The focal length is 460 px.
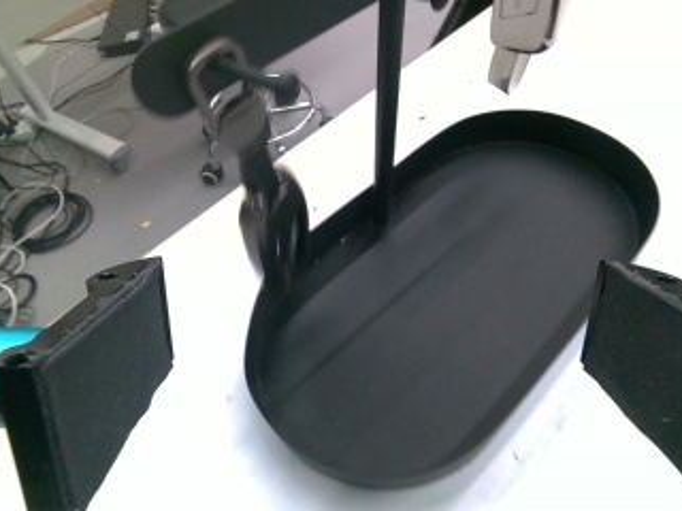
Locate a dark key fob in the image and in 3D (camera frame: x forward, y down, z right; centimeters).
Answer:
(271, 218), at (21.6, -1.7, -3.3)

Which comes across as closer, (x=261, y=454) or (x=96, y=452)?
(x=96, y=452)

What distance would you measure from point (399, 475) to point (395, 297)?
0.348 ft

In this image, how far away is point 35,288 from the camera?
1145 millimetres

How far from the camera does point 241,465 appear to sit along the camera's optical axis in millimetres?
245

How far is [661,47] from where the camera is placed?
17.00 inches

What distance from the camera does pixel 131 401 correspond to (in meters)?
0.077

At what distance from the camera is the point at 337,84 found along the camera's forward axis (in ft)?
4.964

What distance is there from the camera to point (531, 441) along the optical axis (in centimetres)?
23.9

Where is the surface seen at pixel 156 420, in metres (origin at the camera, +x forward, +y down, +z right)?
(0.262, 0.095, -0.106)

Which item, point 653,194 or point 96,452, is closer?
point 96,452

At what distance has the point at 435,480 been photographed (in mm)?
232

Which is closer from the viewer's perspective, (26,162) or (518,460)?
(518,460)

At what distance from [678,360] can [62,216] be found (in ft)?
4.840

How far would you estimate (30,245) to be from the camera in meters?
1.226

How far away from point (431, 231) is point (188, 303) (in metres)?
0.175

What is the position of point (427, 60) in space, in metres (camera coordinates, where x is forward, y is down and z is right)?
(0.488, -0.206, 0.091)

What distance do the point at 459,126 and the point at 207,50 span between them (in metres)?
0.245
